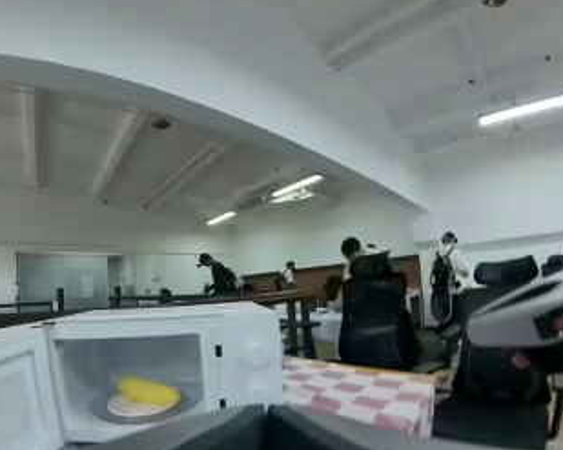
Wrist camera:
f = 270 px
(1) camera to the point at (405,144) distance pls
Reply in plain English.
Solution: The estimated depth of the point at (405,144) from the camera is 4.34 metres.
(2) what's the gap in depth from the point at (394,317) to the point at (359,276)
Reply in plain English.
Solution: The point at (359,276) is farther from the camera than the point at (394,317) by 0.25 metres.
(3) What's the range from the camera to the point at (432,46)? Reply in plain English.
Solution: The distance between the lens and the point at (432,46) is 2.92 metres.
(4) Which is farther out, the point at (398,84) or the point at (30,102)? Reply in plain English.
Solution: Between the point at (398,84) and the point at (30,102), the more distant from the lens is the point at (398,84).
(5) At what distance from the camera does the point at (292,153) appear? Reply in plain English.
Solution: Seen from the camera, the point at (292,153) lies at a depth of 2.34 metres.
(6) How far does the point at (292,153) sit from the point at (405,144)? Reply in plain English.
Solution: The point at (405,144) and the point at (292,153) sit about 2.86 metres from each other.
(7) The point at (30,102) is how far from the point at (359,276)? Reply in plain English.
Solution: From the point at (359,276) to the point at (30,102) it is 3.95 metres.
